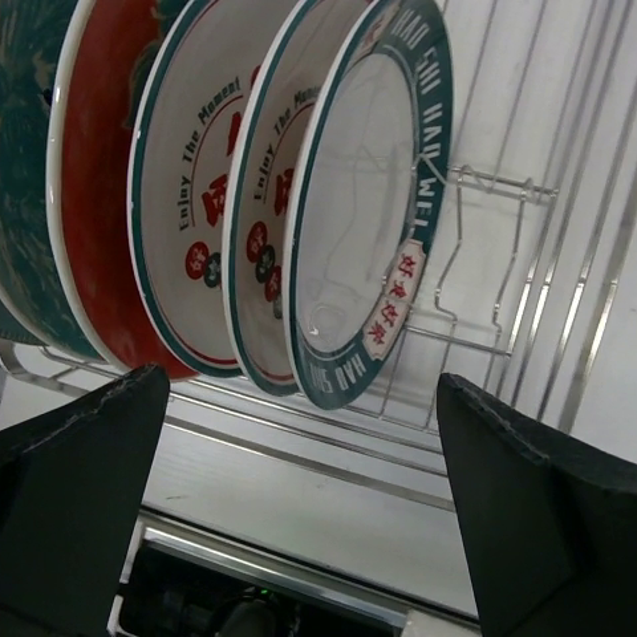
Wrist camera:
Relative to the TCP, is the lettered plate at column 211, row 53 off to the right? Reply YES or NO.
NO.
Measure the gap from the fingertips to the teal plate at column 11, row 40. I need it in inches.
6 in.
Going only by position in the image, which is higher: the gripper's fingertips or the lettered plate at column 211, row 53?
The lettered plate at column 211, row 53.
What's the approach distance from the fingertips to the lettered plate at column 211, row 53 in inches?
5 in.
